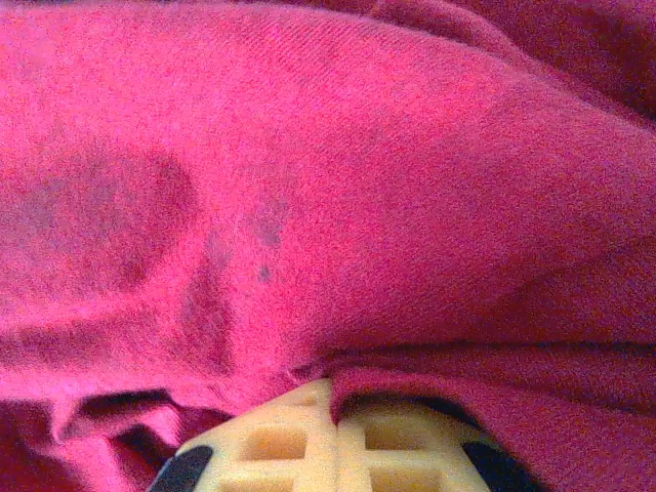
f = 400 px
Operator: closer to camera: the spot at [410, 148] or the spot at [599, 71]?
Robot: The spot at [410, 148]
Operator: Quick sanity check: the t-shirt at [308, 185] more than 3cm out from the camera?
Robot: Yes
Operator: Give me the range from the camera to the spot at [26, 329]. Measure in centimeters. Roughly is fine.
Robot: Approx. 10cm
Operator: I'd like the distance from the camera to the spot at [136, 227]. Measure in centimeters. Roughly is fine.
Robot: Approx. 9cm
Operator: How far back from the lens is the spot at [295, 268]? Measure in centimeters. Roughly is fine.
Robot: Approx. 8cm
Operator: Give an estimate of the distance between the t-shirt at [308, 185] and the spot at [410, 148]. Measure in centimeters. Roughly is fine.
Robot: Approx. 2cm
